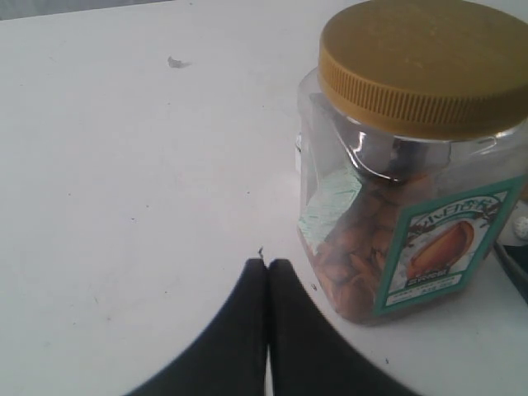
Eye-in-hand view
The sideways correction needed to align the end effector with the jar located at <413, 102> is 4.9cm to the right.
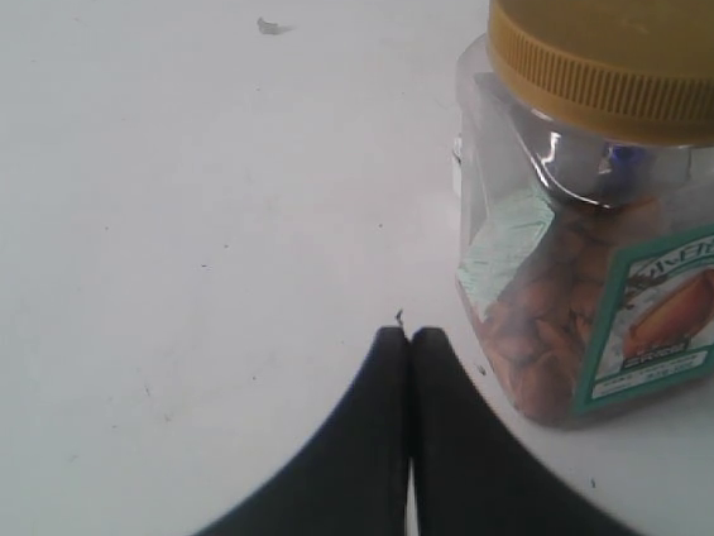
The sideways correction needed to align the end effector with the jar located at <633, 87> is 4.9cm to the right.
